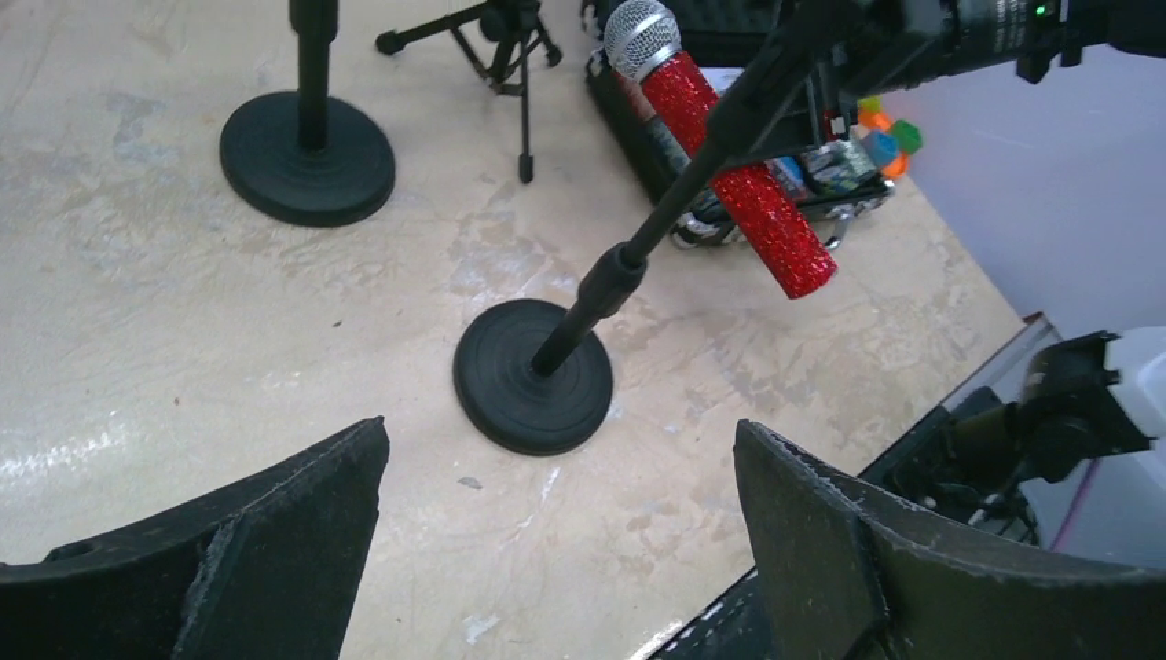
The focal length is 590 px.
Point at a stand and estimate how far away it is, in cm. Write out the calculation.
Location: (305, 151)
Edges: (220, 149), (345, 103)
Size in the image = sqrt((345 - 220)**2 + (149 - 103)**2) = 133 px
True size ~ 9.0 cm
Distance = focal length * true size / size in the image = 590 * 9.0 / 133 = 39.9 cm
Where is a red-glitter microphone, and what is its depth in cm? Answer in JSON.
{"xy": [641, 33], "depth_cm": 38.0}
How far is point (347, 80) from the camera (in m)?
0.452
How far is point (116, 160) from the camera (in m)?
0.354
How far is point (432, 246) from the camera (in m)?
0.416
